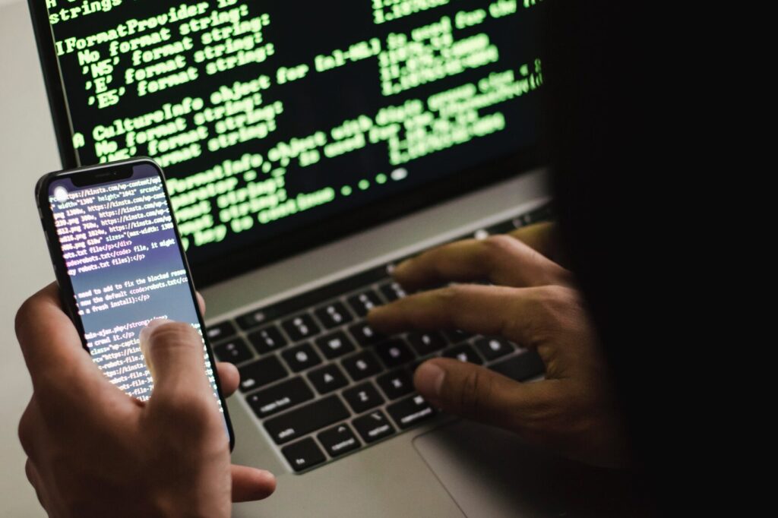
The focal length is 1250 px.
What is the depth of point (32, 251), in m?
0.633
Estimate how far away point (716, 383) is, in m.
0.415
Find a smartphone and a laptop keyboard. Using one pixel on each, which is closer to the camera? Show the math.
Smartphone: pixel (121, 265), depth ≈ 56.8 cm
Laptop keyboard: pixel (348, 363), depth ≈ 65.0 cm
Compare the depths: 56.8 < 65.0
Closer: smartphone
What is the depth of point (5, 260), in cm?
62.9
